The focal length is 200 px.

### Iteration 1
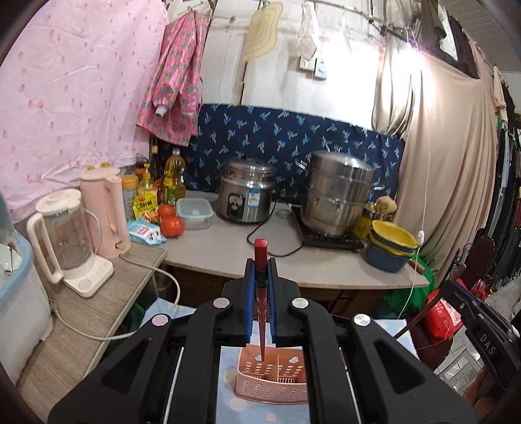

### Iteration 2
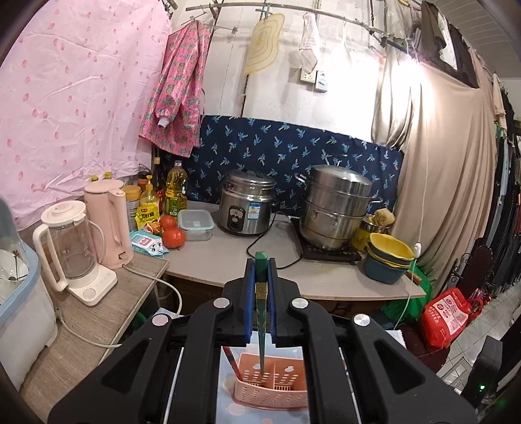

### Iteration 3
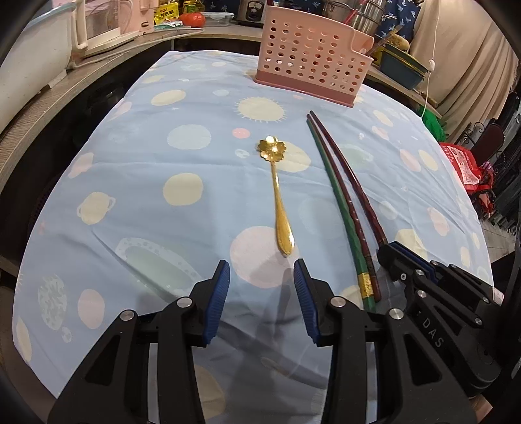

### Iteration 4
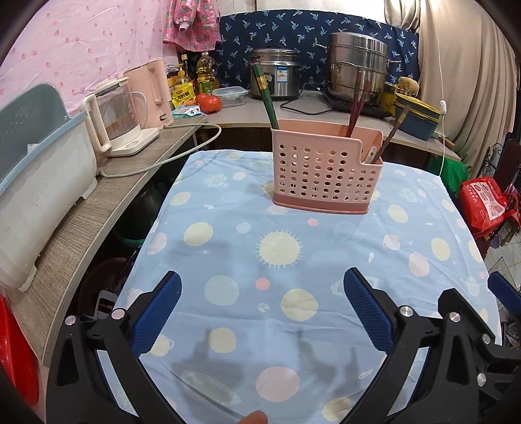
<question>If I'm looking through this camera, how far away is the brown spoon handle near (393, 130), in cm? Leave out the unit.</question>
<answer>26.7</answer>
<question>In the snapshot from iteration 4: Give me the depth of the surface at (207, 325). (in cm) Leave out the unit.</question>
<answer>22.0</answer>
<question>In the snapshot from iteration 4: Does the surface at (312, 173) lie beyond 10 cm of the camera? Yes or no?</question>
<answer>Yes.</answer>
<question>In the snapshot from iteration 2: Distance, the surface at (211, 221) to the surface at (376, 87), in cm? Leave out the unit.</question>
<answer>128.0</answer>
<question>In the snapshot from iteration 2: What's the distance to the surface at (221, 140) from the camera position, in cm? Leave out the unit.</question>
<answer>102.0</answer>
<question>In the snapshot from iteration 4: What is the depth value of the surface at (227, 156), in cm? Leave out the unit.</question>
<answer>51.3</answer>
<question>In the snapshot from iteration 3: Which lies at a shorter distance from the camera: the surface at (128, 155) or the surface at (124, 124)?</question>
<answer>surface at (128, 155)</answer>
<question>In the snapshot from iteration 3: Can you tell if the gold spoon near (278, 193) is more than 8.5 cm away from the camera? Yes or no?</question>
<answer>Yes.</answer>
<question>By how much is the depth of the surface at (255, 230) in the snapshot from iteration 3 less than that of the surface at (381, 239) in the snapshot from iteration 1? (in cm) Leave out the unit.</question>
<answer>51.0</answer>
